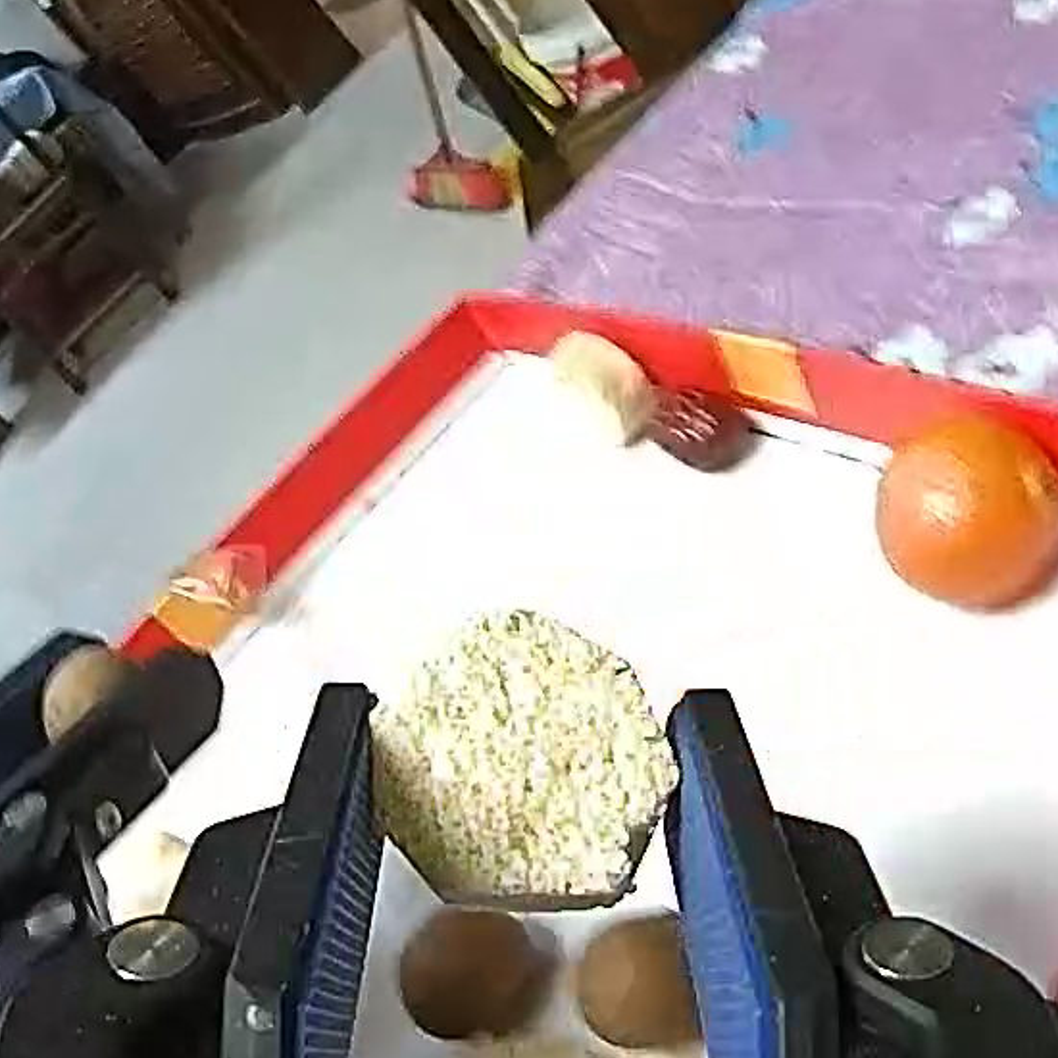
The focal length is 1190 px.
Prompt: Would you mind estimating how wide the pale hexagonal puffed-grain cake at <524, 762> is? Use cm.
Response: about 3.0 cm

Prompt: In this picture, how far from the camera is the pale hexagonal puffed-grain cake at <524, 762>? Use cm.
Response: about 11.5 cm

